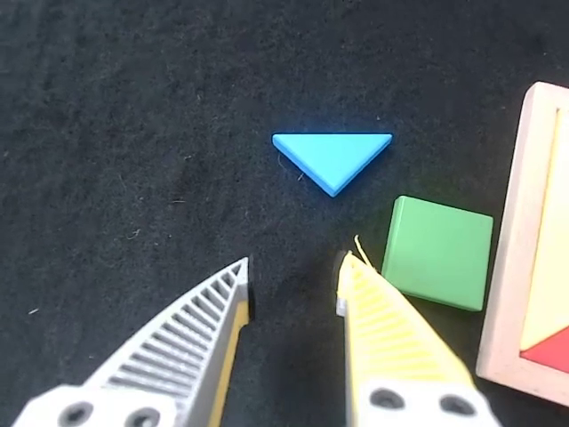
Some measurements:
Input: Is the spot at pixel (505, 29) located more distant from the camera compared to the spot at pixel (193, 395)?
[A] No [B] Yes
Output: B
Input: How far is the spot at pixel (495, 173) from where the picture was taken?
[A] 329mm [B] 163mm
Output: B
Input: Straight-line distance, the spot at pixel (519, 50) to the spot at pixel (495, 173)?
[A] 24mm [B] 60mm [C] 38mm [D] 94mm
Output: B
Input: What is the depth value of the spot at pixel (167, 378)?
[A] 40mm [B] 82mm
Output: B
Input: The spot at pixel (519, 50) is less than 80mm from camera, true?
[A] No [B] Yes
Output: A
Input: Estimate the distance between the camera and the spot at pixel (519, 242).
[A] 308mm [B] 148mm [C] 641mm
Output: B
